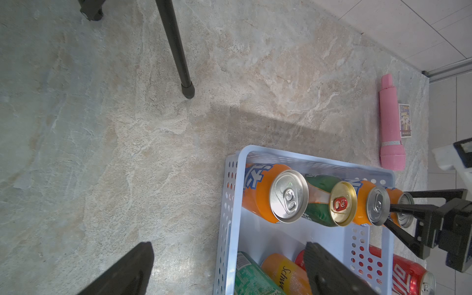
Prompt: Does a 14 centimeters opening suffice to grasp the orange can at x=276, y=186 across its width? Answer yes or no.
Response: yes

